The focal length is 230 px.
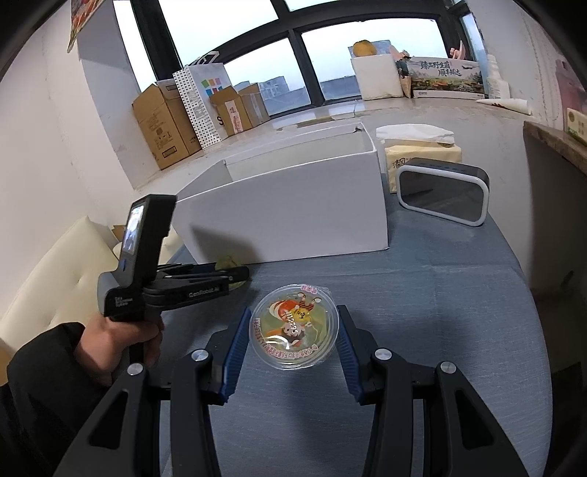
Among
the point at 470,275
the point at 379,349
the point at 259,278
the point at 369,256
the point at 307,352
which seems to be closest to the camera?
the point at 379,349

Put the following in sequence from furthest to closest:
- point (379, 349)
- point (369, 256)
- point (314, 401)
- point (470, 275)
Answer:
point (369, 256) > point (470, 275) > point (314, 401) > point (379, 349)

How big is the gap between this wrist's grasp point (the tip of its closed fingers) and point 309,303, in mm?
25

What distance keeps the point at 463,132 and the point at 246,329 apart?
574 mm

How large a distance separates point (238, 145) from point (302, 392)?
0.583 metres

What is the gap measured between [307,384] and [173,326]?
0.195 metres

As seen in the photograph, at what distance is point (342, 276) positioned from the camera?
0.800 ft

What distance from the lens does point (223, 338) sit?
0.288 feet

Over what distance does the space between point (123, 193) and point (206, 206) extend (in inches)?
35.88

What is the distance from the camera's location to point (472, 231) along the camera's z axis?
0.714 feet

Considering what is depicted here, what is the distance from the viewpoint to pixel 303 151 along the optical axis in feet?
1.257

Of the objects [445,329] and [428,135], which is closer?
[445,329]

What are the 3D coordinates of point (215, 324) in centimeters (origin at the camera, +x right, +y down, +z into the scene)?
(-8.7, 8.2, 24.5)

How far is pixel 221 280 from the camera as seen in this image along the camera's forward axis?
0.209 m

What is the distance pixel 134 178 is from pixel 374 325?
104.4 cm

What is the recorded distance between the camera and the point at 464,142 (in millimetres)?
356

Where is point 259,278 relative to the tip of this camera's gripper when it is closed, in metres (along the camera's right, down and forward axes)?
(-0.038, -0.005, 0.153)

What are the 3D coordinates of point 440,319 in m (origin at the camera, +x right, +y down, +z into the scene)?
(0.134, 0.058, 0.162)

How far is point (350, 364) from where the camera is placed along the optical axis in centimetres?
7.8

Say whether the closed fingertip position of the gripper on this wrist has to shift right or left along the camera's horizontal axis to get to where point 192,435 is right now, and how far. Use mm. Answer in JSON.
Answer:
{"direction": "left", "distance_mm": 26}

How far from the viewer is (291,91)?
880 millimetres

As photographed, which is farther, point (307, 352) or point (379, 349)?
point (307, 352)

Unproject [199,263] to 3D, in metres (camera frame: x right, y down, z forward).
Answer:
(-0.143, 0.016, 0.337)

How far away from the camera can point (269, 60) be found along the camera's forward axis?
782mm

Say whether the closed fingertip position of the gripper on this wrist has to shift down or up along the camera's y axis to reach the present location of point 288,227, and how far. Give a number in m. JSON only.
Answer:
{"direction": "up", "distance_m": 0.066}

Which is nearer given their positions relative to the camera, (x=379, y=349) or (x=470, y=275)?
(x=379, y=349)
